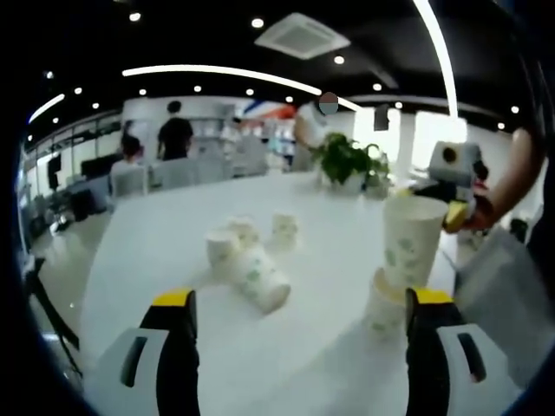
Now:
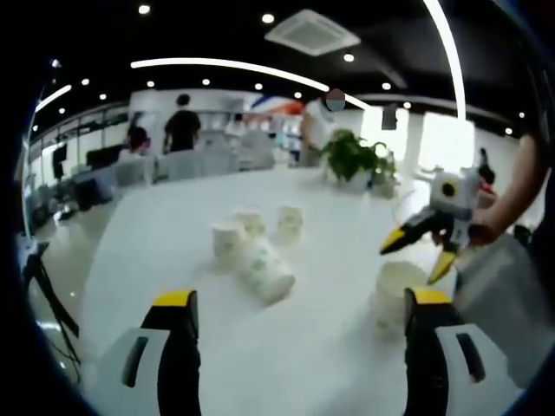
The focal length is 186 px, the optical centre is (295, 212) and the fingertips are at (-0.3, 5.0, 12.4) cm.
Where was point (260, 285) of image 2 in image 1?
[256, 296]
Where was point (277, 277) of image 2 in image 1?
[272, 288]
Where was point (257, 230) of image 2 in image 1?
[251, 239]
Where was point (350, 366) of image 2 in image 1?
[348, 371]
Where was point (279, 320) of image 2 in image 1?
[277, 329]
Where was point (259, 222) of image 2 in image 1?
[253, 232]
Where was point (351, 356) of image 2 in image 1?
[349, 362]
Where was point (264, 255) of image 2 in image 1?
[259, 265]
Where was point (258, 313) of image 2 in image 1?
[256, 321]
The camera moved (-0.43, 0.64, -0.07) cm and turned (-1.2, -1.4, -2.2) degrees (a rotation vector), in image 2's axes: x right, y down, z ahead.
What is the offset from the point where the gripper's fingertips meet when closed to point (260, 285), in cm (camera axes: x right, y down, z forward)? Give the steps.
Match in image 1: (256, 296)
Lens distortion: small
Without the rotation = (256, 296) rotated by (1.2, 1.4, 2.2) degrees = (258, 290)
Shift in y = 290 − 285 = 5 px, too small to triangulate
Depth ≈ 24.6 cm
Right of the camera ≈ -5.0 cm
Down from the camera ≈ 10.3 cm
From the fingertips = (right, down, depth) − fingertips = (-5.0, 10.3, 24.6) − (-0.3, 5.0, 12.4) = (-4.7, 5.3, 12.2) cm
Would the fingertips close on that exact spot? no
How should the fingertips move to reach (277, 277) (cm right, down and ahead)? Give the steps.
Match in image 1: (272, 288)
Lens distortion: small
Without the rotation = (272, 288) rotated by (1.2, 1.4, 2.2) degrees = (274, 282)
Shift in y = 282 − 277 = 5 px, too small to triangulate
Depth ≈ 24.3 cm
Right of the camera ≈ -2.6 cm
Down from the camera ≈ 8.9 cm
From the fingertips = (right, down, depth) − fingertips = (-2.6, 8.9, 24.3) − (-0.3, 5.0, 12.4) = (-2.3, 3.9, 11.9) cm
Would the fingertips close on that exact spot? no
